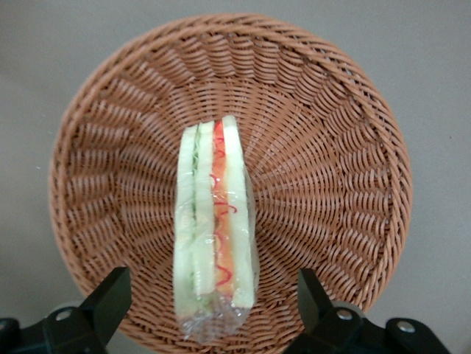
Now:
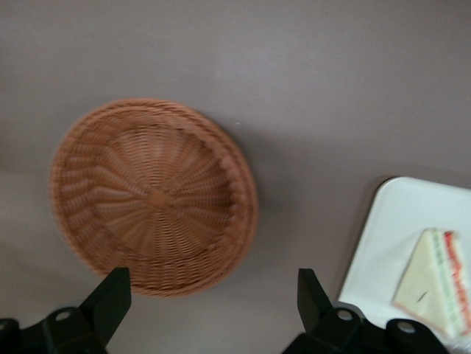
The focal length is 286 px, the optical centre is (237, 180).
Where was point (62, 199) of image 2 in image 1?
[79, 142]
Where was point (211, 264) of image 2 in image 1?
[270, 327]
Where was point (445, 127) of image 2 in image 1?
out of view
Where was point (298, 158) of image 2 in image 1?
[447, 210]
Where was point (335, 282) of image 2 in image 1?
out of view
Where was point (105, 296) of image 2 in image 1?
on the gripper
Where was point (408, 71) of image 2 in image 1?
out of view
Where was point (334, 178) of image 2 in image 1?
out of view
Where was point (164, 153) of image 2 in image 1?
[266, 131]
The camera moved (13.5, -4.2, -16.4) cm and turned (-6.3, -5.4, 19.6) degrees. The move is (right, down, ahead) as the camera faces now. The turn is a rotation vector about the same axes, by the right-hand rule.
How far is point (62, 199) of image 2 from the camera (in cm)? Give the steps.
Match in image 1: (79, 142)
Lens distortion: small
With the camera's turn undone = (79, 142) rotated by (6.3, 5.4, -19.6) degrees = (102, 162)
Parallax in x = 102 - 62 = 40 px
Pixels from centre = 102 - 237 = -135 px
Depth = (focal length × move right - pixels from centre × move ahead) / parallax = (286 × 13.5 - (-135) × (-16.4)) / 40 = (3861 - 2214) / 40 = 1647 / 40 = 41.2 cm
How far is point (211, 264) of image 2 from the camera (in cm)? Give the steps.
Match in image 1: (270, 327)
Lens distortion: small
With the camera's turn undone = (270, 327) rotated by (6.3, 5.4, -19.6) degrees = (336, 269)
Parallax in x = 336 - 211 = 125 px
Pixels from centre = 336 - 237 = 99 px
Depth = (focal length × move right - pixels from centre × move ahead) / parallax = (286 × 13.5 - 99 × (-16.4)) / 125 = (3861 - (-1623.6)) / 125 = 5484.6 / 125 = 43.9 cm
